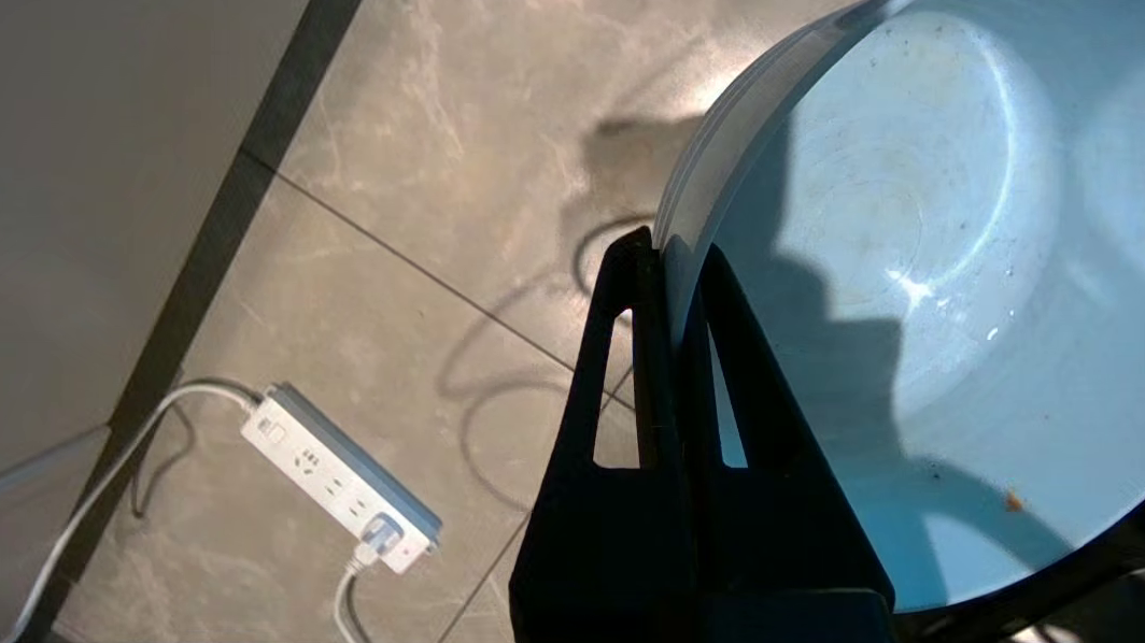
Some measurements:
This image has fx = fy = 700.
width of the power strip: 7 centimeters.
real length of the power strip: 22 centimeters.
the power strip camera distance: 69 centimeters.
